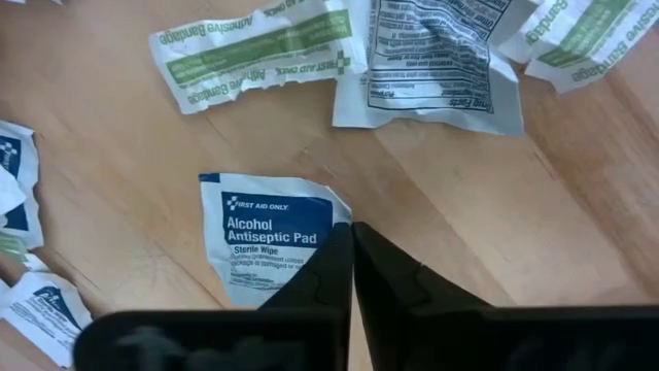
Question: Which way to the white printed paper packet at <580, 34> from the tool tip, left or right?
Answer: Right

